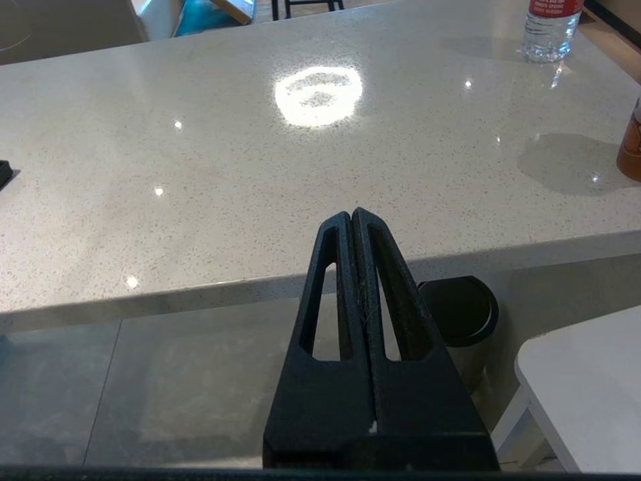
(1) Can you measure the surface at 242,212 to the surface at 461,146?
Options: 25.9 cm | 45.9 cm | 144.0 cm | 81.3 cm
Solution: 25.9 cm
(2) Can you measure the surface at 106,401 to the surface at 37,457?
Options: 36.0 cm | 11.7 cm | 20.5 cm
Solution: 20.5 cm
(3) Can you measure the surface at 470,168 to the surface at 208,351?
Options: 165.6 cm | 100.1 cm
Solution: 100.1 cm
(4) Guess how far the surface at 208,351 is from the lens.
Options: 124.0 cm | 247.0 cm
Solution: 124.0 cm
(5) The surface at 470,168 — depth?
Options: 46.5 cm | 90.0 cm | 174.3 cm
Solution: 46.5 cm
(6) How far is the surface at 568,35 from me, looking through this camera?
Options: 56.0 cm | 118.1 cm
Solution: 56.0 cm
